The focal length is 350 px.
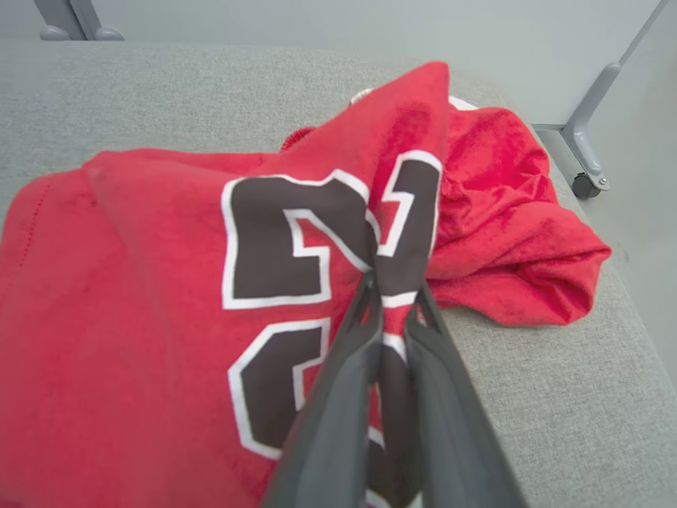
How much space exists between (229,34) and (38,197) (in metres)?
0.522

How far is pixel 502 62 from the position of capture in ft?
2.108

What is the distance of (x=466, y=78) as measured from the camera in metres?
0.349

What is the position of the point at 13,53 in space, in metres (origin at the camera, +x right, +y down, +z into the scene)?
(-0.264, -0.164, 0.298)

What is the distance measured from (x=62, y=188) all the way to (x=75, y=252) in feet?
0.114

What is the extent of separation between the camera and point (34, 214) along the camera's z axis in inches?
6.59

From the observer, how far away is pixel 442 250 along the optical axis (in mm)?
159

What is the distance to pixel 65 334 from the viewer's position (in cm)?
14.1

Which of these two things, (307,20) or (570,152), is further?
(570,152)

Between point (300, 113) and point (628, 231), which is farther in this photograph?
point (628, 231)

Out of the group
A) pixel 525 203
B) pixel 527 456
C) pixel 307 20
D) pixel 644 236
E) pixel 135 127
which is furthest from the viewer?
pixel 644 236

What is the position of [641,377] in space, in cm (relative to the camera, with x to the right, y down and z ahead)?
(18.0, 7.4, 18.3)

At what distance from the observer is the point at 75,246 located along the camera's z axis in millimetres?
158

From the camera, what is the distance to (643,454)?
0.525 feet

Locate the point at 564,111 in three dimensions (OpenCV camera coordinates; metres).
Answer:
(0.532, -0.336, 0.750)

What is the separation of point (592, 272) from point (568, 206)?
0.294 ft

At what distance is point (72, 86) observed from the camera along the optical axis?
26.8cm

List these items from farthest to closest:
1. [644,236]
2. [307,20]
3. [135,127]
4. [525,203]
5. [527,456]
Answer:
[644,236]
[307,20]
[135,127]
[525,203]
[527,456]

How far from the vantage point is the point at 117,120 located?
0.248m

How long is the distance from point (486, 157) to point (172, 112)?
21.9 centimetres

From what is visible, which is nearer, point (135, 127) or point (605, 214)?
point (135, 127)

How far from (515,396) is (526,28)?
688 millimetres

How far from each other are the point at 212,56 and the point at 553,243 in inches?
12.37
